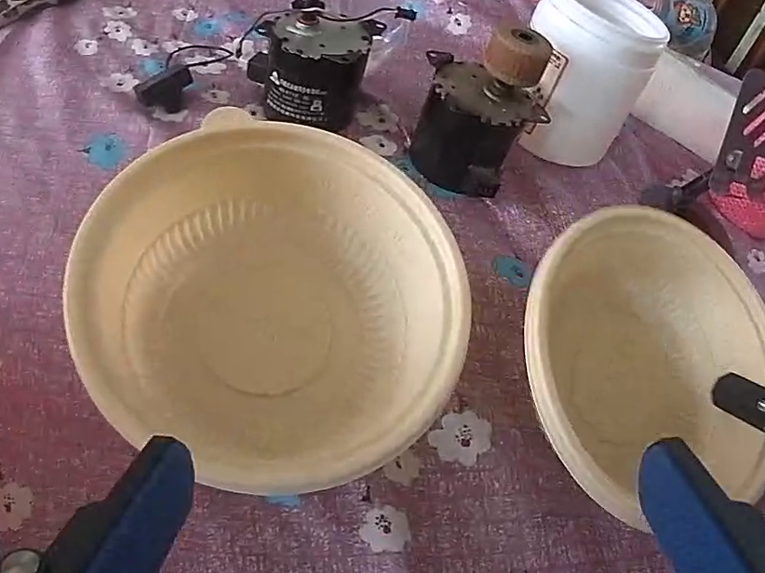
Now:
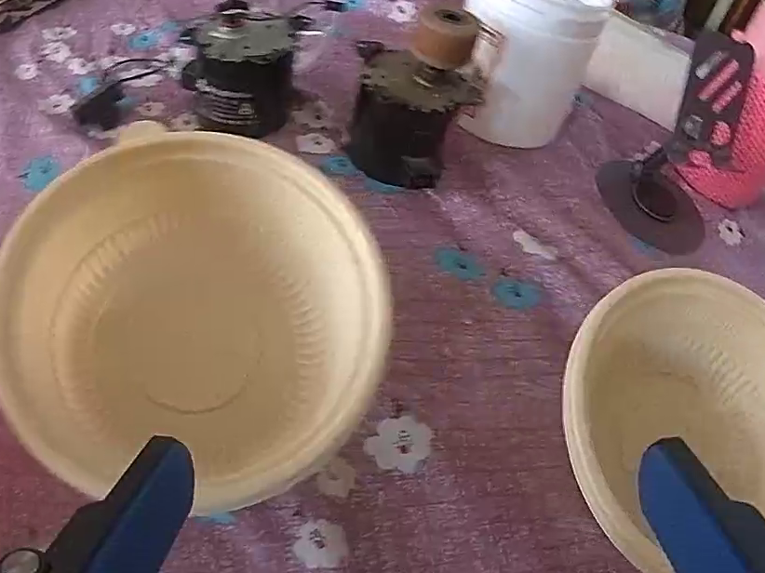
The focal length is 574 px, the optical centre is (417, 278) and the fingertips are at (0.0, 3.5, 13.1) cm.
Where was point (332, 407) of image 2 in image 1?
[412, 399]
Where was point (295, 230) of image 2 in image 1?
[374, 226]
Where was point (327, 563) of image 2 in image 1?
[392, 547]
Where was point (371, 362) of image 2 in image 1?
[454, 357]
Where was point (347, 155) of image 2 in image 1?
[410, 159]
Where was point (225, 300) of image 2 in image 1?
[297, 289]
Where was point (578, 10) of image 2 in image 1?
[637, 40]
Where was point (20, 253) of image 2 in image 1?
[101, 225]
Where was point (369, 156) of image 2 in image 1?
[433, 162]
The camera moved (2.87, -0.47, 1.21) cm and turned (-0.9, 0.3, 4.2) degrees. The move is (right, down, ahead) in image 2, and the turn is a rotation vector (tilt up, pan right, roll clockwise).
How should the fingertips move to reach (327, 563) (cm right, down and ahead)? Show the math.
Match in image 1: (392, 547)
Lens distortion: too large to triangulate
Estimated depth ≈ 18.4 cm
Right of the camera ≈ -3.2 cm
Down from the camera ≈ 10.1 cm
From the fingertips = (right, down, depth) - fingertips = (-3.2, 10.1, 18.4) - (0.0, 3.5, 13.1) = (-3.2, 6.6, 5.3) cm
Between the fingers? no
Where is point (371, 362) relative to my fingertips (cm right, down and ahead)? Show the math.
Match in image 1: (454, 357)
Lens distortion: small
With the camera's turn undone = (454, 357) rotated by (0.9, -0.3, -4.2) degrees = (456, 345)
Disparity in x = 456 - 371 = 85 px
Pixels from centre = 456 - 417 = 39 px
Depth = (focal length × move right - pixels from centre × move ahead) / disparity = (574 × 2.87 - 39 × 1.21) / 85 = (1647.38 - 47.19) / 85 = 1600.19 / 85 = 18.8 cm
Right of the camera = (x - centre x) × depth / focal length = (371 - 417) × 18.8 / 574 = -1.5 cm
Down from the camera = (y - centre y) × depth / focal length = (362 - 278) × 18.8 / 574 = 2.8 cm
From the fingertips = (right, down, depth) - fingertips = (-1.5, 2.8, 18.8) - (0.0, 3.5, 13.1) = (-1.5, -0.7, 5.7) cm
Between the fingers? no
